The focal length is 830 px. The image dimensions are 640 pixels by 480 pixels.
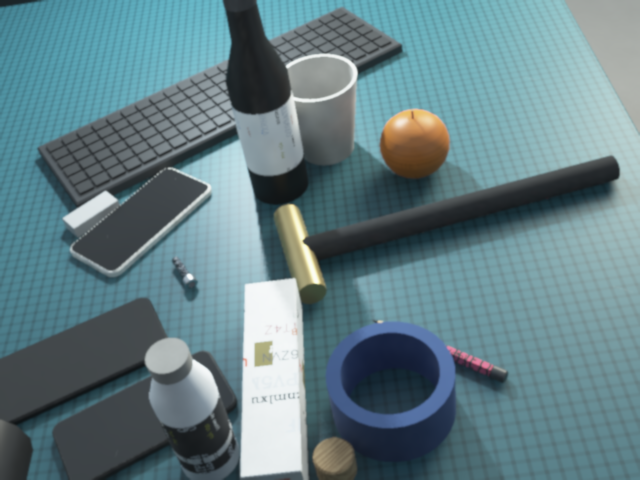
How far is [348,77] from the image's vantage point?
0.866 meters

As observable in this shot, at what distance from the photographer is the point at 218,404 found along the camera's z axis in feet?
1.962

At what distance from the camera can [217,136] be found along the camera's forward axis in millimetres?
933

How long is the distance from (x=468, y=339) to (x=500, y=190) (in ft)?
0.539

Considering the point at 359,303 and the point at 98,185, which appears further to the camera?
the point at 98,185

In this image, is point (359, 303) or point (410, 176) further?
point (410, 176)

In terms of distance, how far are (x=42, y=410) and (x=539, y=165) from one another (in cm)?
52.9

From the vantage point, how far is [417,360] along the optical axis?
2.202 ft

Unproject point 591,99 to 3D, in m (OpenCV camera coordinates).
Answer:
(0.298, -0.154, 0.909)

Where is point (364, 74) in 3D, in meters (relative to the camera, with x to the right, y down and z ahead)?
(0.054, -0.200, 1.001)

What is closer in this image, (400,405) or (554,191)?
(400,405)

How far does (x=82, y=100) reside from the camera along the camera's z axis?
1043mm

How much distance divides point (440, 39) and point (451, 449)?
576 mm

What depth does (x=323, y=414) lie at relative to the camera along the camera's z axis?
2.192ft

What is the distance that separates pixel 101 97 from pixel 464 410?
63.3cm

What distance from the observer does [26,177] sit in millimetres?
945

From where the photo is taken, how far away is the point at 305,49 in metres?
1.026
